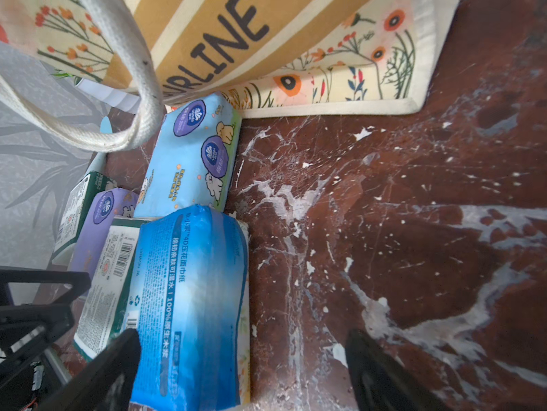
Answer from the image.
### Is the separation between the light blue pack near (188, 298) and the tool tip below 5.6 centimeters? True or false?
False.

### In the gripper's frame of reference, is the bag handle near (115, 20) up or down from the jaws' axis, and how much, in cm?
Up: 11.1 centimeters.

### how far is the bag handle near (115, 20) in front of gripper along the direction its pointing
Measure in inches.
Approx. 2.5 inches.

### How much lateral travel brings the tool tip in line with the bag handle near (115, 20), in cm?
Left: 5.6 centimeters.

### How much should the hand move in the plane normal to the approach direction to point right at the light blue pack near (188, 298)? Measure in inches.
Left: 1.4 inches and down: 1.4 inches.

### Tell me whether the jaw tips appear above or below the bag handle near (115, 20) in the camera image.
Below.

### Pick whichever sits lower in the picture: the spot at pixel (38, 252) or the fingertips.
The fingertips.

